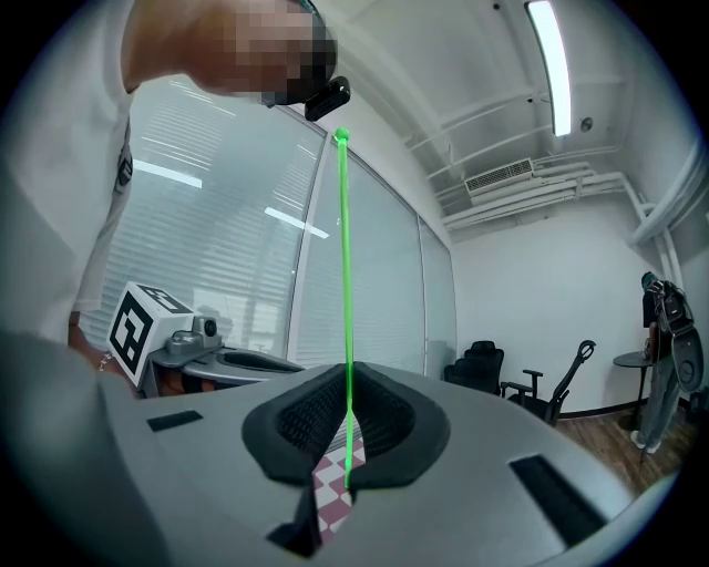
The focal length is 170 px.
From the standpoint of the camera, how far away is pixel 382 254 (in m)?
1.008

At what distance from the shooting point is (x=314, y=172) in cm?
75.3

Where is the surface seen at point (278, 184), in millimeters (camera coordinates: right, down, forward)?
(-316, -392, 616)

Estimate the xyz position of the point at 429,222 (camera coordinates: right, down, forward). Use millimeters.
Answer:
(851, -636, 1763)

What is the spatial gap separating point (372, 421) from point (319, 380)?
39mm

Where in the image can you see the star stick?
(345,288)

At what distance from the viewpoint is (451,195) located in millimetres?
2206

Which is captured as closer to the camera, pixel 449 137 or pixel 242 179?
pixel 242 179

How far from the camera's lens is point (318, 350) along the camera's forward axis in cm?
60.2

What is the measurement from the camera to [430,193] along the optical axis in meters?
2.090

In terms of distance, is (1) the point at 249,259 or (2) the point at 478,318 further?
(2) the point at 478,318

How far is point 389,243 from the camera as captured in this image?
42.88 inches

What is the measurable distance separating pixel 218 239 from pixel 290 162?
492mm

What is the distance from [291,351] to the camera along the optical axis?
1.725ft

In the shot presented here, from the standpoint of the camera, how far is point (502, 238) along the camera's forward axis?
75.53 inches

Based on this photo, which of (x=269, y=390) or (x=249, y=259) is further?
(x=249, y=259)

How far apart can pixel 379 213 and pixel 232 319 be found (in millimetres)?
1002

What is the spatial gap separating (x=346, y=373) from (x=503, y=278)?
2.628 metres
